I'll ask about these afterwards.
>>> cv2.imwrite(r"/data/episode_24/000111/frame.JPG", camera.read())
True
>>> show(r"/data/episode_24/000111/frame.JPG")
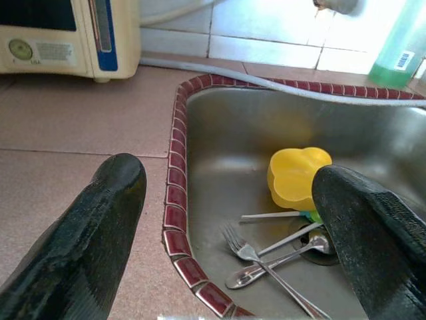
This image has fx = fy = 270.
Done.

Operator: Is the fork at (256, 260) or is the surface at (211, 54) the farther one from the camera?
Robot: surface at (211, 54)
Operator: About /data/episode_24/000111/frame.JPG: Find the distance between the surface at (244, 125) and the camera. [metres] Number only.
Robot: 0.429
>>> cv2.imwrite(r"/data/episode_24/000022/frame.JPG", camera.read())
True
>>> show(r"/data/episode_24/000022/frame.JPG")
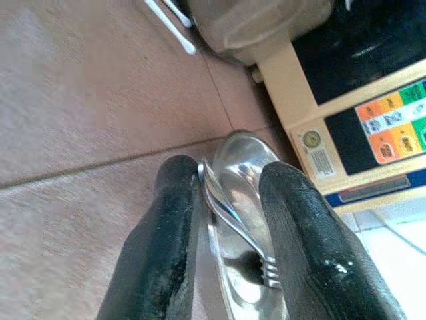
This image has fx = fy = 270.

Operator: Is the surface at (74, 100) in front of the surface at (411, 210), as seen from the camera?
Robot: Yes
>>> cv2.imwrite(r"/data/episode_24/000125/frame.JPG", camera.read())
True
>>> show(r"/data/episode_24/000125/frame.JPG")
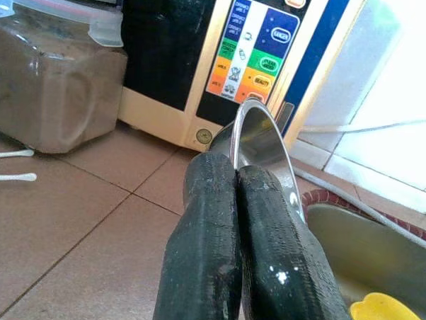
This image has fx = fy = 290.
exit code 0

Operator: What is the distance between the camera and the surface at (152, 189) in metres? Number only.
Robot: 0.304
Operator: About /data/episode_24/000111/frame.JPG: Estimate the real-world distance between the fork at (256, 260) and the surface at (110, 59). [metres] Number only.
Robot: 0.292
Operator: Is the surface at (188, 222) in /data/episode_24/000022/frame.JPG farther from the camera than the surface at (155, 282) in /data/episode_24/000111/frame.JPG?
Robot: No
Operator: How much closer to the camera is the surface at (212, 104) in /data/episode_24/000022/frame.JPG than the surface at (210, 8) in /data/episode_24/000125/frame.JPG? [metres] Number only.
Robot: 0.052
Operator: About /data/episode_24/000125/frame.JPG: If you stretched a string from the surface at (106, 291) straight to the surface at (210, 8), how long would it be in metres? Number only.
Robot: 0.274
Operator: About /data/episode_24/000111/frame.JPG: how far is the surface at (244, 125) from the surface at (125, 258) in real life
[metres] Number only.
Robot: 0.364
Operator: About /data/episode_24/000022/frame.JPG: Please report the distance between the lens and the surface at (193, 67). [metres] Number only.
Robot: 0.234
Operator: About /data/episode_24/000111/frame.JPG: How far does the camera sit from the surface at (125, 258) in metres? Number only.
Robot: 0.083
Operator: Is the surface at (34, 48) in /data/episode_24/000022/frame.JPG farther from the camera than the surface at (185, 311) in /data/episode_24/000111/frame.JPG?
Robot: No
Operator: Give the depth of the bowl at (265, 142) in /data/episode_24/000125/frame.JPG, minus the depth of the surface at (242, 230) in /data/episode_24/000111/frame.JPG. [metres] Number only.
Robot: -0.162
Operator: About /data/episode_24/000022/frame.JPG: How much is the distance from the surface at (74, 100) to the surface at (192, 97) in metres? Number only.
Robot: 0.106
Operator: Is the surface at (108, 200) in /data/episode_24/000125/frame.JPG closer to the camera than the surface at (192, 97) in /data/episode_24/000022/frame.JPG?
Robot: No
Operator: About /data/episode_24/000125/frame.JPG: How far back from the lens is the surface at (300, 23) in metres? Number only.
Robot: 0.280
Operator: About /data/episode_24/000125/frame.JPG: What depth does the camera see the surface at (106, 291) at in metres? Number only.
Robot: 0.190
